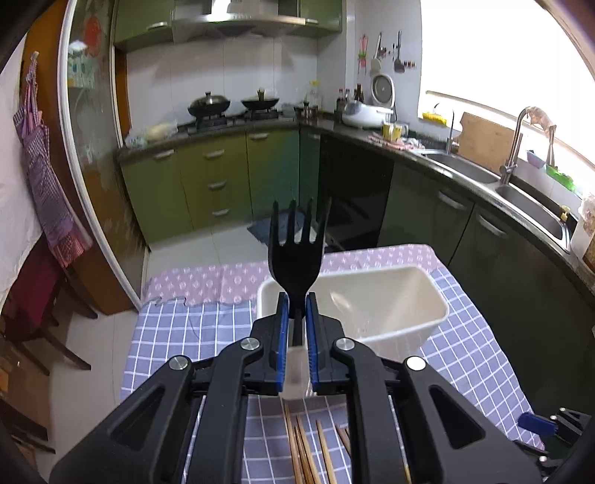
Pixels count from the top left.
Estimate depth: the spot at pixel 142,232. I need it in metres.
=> about 1.42 m
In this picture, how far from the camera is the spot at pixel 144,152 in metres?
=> about 1.12 m
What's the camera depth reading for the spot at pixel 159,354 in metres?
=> about 0.26 m
